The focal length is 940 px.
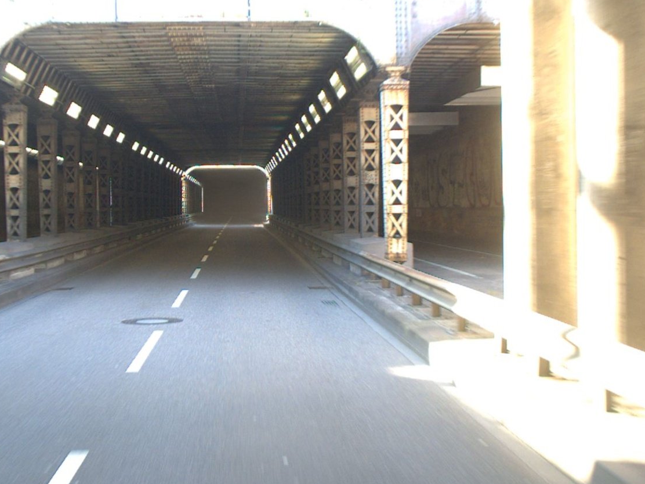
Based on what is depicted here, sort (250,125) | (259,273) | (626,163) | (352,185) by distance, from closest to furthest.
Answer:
(626,163)
(259,273)
(352,185)
(250,125)

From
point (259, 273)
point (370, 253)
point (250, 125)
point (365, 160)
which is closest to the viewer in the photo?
point (370, 253)

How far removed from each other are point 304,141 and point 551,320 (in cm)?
3196

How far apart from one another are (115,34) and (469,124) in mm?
21221

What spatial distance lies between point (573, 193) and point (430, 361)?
225cm

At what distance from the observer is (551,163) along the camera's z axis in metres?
8.81

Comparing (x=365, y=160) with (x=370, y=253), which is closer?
(x=370, y=253)

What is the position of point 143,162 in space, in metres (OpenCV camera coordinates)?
(-8.85, -3.75, 45.77)

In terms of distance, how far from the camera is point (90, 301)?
16263 mm

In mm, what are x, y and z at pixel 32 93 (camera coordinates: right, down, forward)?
(-6597, -3223, 20884)

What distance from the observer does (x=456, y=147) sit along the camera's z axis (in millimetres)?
38949

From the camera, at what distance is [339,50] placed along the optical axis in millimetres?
20133

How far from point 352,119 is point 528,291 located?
15.4 meters

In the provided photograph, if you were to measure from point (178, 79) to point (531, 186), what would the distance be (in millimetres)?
16899

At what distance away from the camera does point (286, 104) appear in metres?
30.9

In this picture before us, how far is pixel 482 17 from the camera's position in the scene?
57.4 feet

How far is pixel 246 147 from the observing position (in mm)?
53891

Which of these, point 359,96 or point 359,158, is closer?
point 359,96

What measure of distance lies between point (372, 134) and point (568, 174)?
1205cm

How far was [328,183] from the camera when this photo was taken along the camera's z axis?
31.1 m

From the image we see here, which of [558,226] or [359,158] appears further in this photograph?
[359,158]

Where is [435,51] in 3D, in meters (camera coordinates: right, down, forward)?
(2.51, -4.02, 20.85)

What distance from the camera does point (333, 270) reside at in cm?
2075
